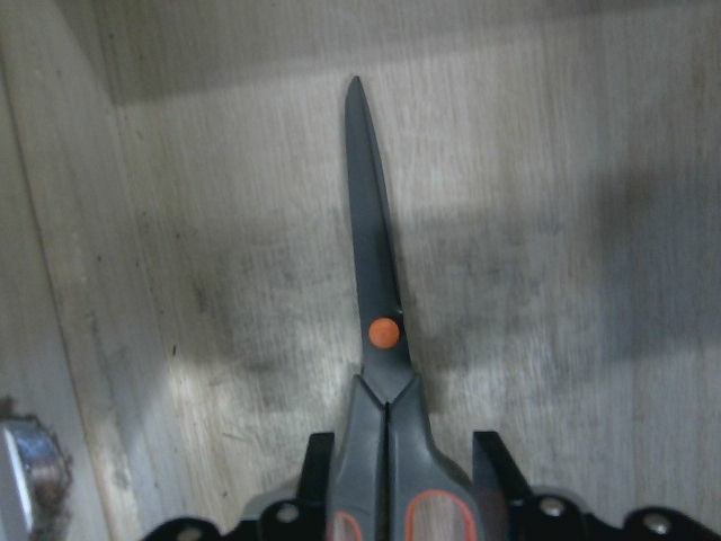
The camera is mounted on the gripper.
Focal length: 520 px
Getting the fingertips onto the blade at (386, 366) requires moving 0.4 cm to the left, 2.7 cm up and 1.0 cm forward.
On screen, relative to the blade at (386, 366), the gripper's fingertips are lower.
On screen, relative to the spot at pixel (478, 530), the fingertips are higher.
